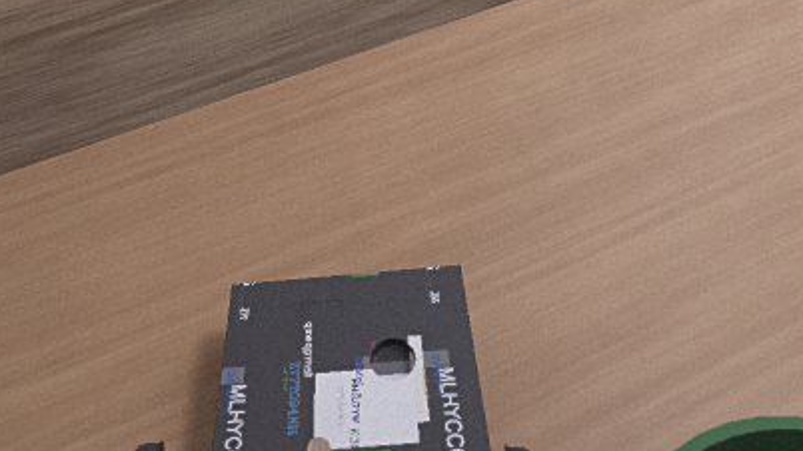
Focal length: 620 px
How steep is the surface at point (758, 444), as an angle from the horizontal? 90 degrees.
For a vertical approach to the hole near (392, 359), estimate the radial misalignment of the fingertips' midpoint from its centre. 0.048 metres.
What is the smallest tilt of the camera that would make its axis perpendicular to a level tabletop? 38 degrees.
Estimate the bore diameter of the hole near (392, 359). 0.017 metres.
